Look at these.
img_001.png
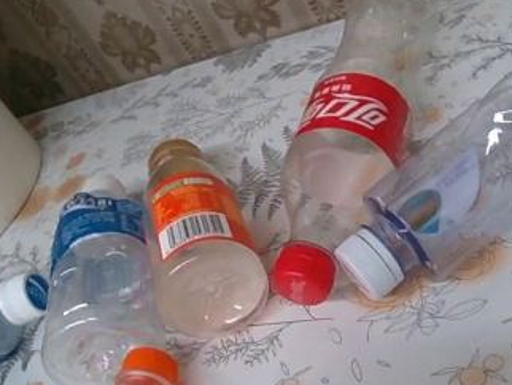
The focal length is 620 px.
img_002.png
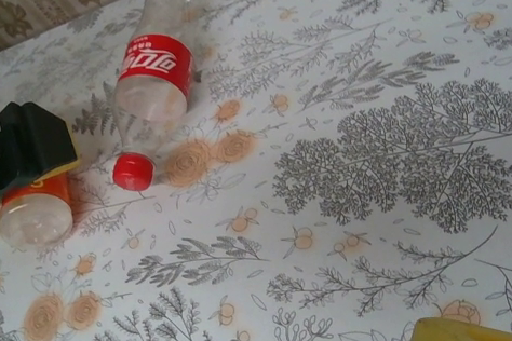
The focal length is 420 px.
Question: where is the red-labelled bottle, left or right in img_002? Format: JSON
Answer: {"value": "left"}

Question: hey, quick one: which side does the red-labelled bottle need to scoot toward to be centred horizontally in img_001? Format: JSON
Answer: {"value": "left"}

